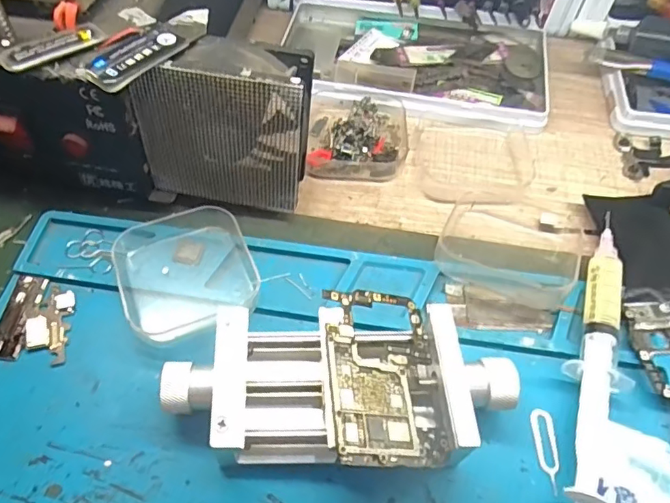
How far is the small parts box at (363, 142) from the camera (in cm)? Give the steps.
Edge pixels: (308, 136), (407, 136)
Actual size ≈ 6.0 cm
Size in pixels = 407 - 308 = 99 px
Focal length ≈ 520 px
Depth = focal length × actual size / size in pixels = 520 × 6.0 / 99 = 31.5 cm
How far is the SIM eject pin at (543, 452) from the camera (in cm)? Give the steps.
Edge pixels: (537, 408), (555, 496)
Actual size ≈ 3.6 cm
Size in pixels = √((555 - 537)² + (496 - 408)²) = 90 px
Depth = focal length × actual size / size in pixels = 520 × 3.6 / 90 = 20.8 cm
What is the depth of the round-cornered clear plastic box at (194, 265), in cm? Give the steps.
Edge pixels: (120, 300), (250, 251)
Actual size ≈ 6.8 cm
Size in pixels = √((250 - 120)² + (300 - 251)²) = 139 px
Depth = focal length × actual size / size in pixels = 520 × 6.8 / 139 = 25.4 cm
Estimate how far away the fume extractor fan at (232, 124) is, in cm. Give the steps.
Edge pixels: (130, 102), (310, 102)
Actual size ≈ 8.9 cm
Size in pixels = 310 - 130 = 180 px
Depth = focal length × actual size / size in pixels = 520 × 8.9 / 180 = 25.7 cm
